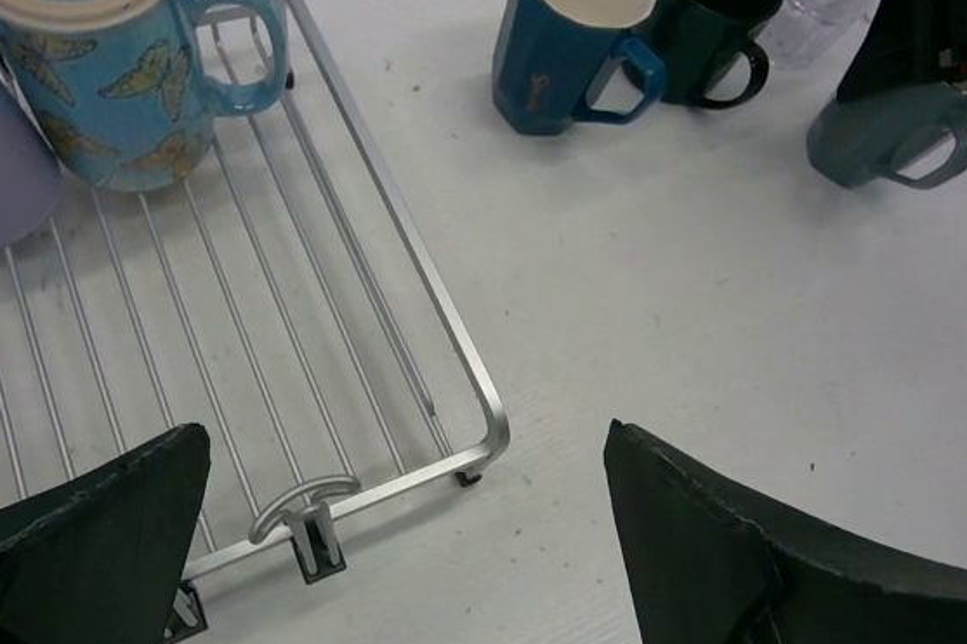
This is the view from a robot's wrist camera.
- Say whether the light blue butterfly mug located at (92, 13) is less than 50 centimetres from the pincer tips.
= Yes
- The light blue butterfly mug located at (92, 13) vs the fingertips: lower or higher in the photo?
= Higher
